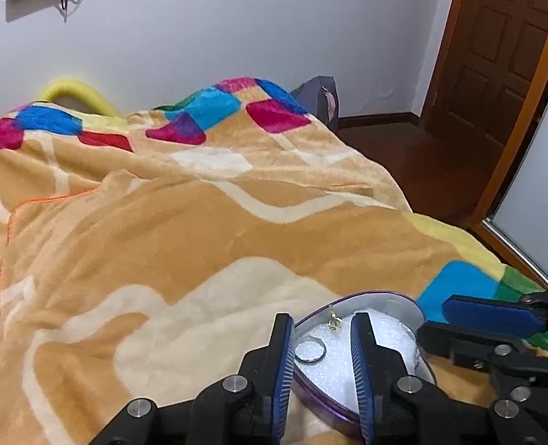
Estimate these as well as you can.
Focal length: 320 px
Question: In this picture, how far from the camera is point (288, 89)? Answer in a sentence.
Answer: The estimated depth of point (288, 89) from the camera is 1502 mm.

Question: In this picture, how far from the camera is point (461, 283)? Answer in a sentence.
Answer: The estimated depth of point (461, 283) from the camera is 244 mm.

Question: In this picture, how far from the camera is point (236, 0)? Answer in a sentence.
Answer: The estimated depth of point (236, 0) from the camera is 1094 mm.

